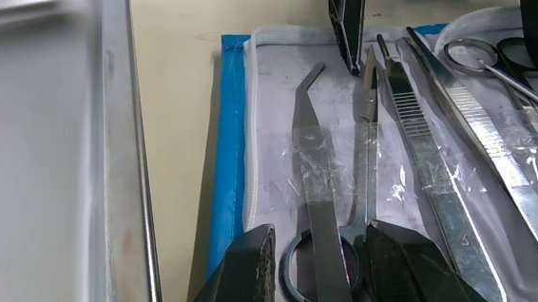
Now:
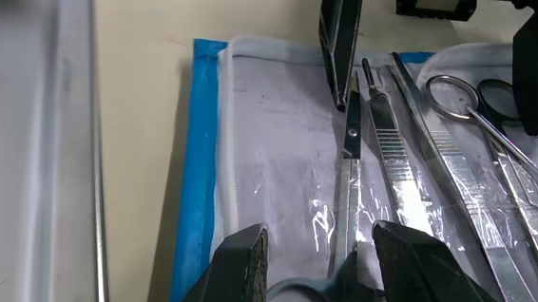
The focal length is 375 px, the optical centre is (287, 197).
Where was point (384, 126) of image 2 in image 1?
[400, 91]
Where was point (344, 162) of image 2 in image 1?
[362, 126]
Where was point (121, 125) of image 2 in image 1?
[161, 111]
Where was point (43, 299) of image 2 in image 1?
[101, 252]
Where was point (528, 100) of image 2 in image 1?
out of view
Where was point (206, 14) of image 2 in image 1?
[232, 12]
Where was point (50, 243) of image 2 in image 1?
[105, 208]
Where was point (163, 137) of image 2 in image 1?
[197, 118]
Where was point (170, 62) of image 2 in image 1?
[202, 55]
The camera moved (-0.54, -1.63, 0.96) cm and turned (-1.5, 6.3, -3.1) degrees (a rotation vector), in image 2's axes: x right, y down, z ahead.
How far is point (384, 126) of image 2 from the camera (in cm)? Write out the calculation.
In image 1: (400, 91)
Lens distortion: small
Corrected for the turn = (400, 91) rotated by (1.5, -6.3, 3.1) degrees = (363, 88)
Disparity in y = 88 - 126 = -38 px
Pixels from centre = 88 - 197 = -109 px
Depth = (focal length * move down - pixels from centre * move ahead) / disparity = (375 * (-1.63) - (-109) * 0.96) / (-38) = (-611.25 - (-104.64)) / (-38) = -506.61 / (-38) = 13.3 cm
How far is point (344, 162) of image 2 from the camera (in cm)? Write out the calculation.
In image 1: (362, 126)
Lens distortion: small
Corrected for the turn = (362, 126) rotated by (1.5, -6.3, 3.1) degrees = (324, 120)
Disparity in y = 120 - 162 = -42 px
Pixels from centre = 120 - 197 = -77 px
Depth = (focal length * move down - pixels from centre * move ahead) / disparity = (375 * (-1.63) - (-77) * 0.96) / (-42) = (-611.25 - (-73.92)) / (-42) = -537.33 / (-42) = 12.8 cm
